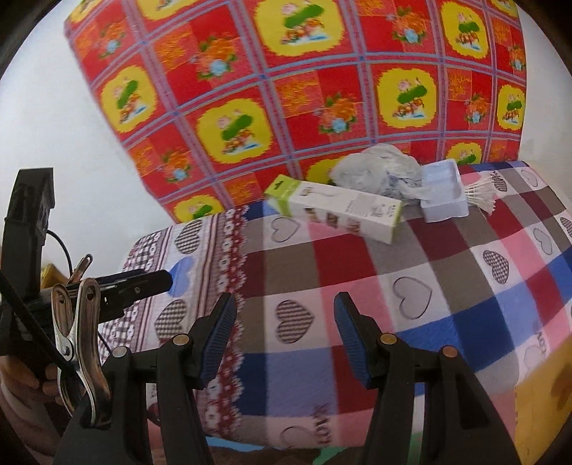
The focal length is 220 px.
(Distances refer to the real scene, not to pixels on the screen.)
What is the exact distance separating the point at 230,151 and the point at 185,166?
91mm

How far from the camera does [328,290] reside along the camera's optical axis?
0.866 feet

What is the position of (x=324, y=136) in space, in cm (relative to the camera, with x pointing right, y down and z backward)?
(6.1, -16.7, -32.6)

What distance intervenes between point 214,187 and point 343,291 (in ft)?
0.979

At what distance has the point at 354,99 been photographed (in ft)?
0.904

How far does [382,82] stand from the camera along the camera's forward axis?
0.809 feet

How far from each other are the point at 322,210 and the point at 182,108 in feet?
0.887

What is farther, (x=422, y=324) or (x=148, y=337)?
(x=148, y=337)

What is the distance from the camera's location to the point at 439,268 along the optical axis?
0.755ft

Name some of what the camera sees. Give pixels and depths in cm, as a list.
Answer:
- heart-patterned cloth (358,265): 27.5 cm
- white plastic tray (443,195): 27.5 cm
- crumpled grey-white wad (375,170): 30.4 cm

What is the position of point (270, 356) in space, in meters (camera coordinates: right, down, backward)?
(-0.018, 0.133, -0.228)

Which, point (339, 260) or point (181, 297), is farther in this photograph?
point (181, 297)

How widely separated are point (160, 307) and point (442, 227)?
1.532 ft

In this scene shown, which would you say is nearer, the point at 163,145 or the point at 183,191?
the point at 163,145

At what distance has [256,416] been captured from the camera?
180 mm

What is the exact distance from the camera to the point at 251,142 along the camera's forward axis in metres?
0.332

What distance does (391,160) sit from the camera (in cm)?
30.3

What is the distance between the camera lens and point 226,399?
0.656ft
